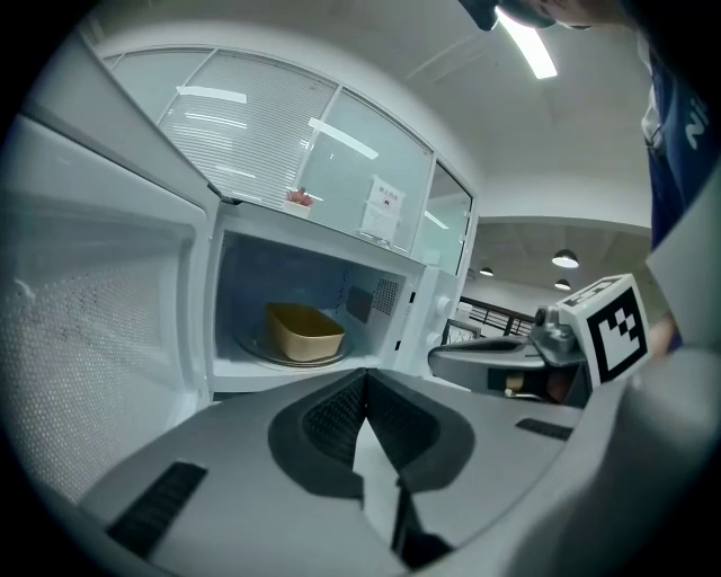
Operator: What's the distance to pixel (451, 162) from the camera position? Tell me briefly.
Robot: Relative to the camera, pixel (451, 162) sits at a depth of 1558 mm.
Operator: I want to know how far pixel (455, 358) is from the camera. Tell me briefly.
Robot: Pixel (455, 358) lies at roughly 131 mm from the camera.
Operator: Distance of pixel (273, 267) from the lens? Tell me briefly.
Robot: From the viewpoint of this photo, pixel (273, 267) is 397 mm away.
